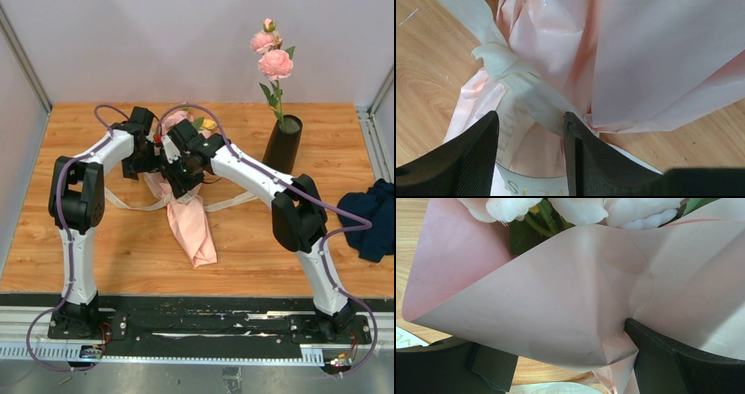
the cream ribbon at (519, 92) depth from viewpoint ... 15 centimetres
